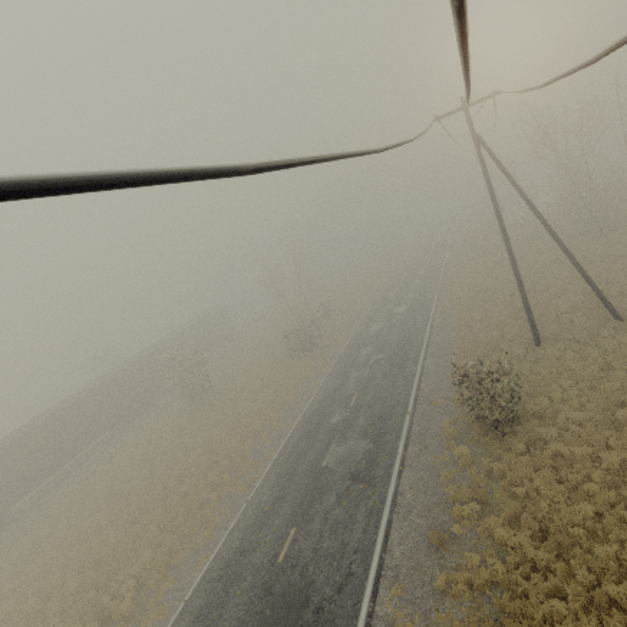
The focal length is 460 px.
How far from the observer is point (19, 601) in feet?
73.4

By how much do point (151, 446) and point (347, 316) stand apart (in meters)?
21.3

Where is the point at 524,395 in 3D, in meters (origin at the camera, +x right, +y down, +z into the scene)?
(8.80, 3.36, 19.00)

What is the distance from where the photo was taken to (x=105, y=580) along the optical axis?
798 inches

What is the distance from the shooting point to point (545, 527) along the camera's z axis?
12.7 metres

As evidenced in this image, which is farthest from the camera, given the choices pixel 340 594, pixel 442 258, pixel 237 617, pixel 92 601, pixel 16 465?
pixel 442 258

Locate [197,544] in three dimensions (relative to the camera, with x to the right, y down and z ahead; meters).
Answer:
(-4.83, 9.64, 20.11)

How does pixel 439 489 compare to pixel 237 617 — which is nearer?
pixel 237 617

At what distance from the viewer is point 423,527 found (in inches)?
586

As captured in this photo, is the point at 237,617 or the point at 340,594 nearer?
the point at 340,594

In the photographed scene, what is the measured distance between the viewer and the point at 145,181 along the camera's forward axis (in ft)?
5.83

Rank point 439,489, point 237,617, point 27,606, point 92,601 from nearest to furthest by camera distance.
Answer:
point 237,617, point 439,489, point 92,601, point 27,606

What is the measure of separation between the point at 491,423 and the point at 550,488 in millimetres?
3269

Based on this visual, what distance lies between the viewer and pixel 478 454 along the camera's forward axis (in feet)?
55.6

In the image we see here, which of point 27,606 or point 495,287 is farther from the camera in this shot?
point 495,287

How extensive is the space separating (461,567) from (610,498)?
14.6 feet

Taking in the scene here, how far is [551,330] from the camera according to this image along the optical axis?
23040 mm

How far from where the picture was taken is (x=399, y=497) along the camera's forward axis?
16.7 metres

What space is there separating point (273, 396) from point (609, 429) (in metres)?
22.0

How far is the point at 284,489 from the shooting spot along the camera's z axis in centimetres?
2036
